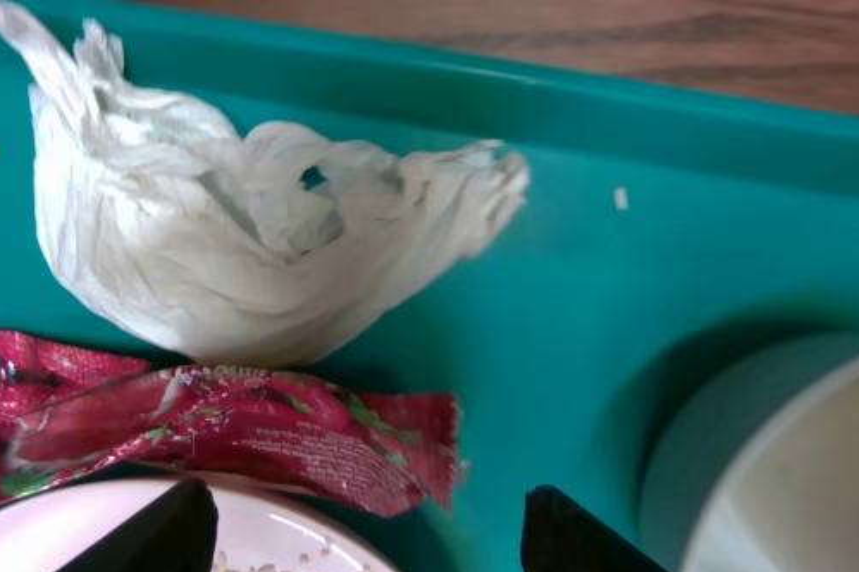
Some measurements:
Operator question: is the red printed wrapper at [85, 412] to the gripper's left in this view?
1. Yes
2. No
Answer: 1.
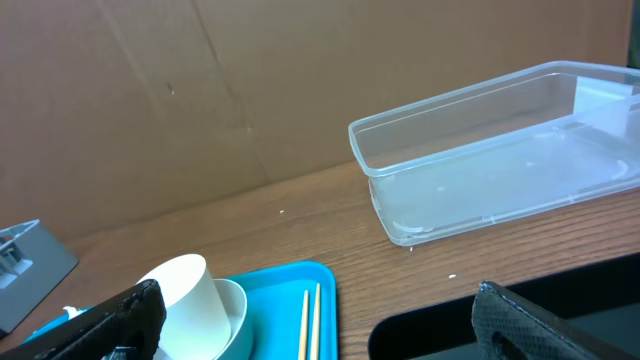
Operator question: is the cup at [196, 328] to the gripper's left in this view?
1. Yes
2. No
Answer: 1.
